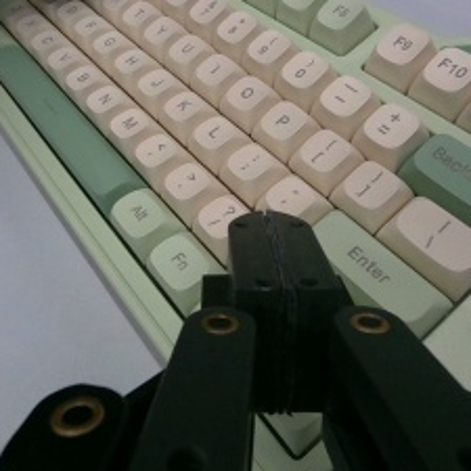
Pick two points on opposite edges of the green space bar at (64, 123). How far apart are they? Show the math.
True size ≈ 1.7 cm
Endpoints: (46, 139), (79, 110)
Size in pixels = sqrt((79 - 46)^2 + (139 - 110)^2) = 44 px
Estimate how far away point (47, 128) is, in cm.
17.9
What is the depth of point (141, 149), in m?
0.159
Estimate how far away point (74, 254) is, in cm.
17.7
